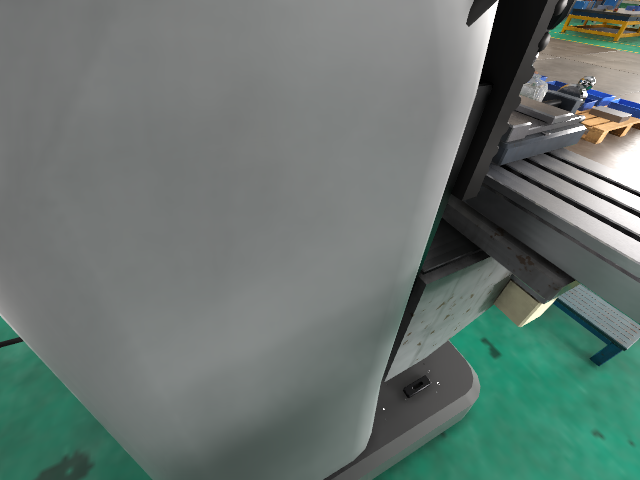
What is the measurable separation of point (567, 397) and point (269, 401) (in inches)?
53.60

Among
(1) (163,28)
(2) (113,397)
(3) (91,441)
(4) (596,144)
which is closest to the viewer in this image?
(1) (163,28)

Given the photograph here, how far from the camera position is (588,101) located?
3388mm

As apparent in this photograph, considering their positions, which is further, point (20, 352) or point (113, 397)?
point (20, 352)

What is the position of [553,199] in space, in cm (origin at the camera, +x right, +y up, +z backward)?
(39.9, 6.9, -50.5)

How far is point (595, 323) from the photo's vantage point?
124.7cm

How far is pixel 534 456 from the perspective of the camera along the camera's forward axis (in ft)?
3.404

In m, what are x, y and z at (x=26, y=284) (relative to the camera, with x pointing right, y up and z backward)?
(-0.191, -0.029, -0.193)

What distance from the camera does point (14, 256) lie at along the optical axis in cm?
17.9

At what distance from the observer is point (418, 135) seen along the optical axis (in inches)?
10.30

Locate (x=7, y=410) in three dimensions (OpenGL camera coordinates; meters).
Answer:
(-1.158, -0.632, -1.094)

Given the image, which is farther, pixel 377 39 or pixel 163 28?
pixel 377 39

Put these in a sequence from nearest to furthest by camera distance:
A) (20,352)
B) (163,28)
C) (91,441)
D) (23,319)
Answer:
(163,28) → (23,319) → (91,441) → (20,352)

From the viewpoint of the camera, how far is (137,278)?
0.220 m

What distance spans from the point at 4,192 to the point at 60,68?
0.080 metres

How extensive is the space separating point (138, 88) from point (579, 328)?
1916 mm

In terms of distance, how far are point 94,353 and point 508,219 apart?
63.2cm

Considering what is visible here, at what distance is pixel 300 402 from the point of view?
1.627 feet

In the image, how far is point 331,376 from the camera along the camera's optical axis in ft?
1.608

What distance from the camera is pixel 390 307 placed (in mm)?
438

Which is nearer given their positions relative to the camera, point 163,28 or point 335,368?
point 163,28

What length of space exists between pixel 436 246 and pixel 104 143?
0.581 meters

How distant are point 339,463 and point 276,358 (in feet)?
2.126
